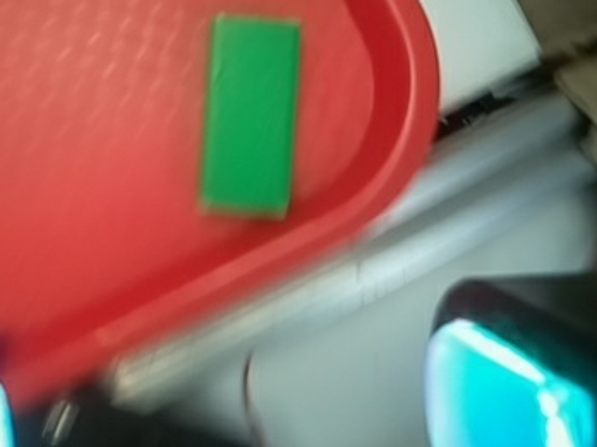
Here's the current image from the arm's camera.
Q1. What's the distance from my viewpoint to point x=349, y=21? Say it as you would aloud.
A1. twenty centimetres

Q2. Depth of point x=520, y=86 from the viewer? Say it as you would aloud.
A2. twenty-one centimetres

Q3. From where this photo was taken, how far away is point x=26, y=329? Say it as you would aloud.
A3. nineteen centimetres

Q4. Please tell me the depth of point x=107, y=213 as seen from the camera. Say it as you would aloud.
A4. nineteen centimetres

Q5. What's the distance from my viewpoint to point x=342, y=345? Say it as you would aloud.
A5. twenty centimetres

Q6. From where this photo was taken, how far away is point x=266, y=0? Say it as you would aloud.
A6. nineteen centimetres

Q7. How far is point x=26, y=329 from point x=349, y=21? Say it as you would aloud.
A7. sixteen centimetres

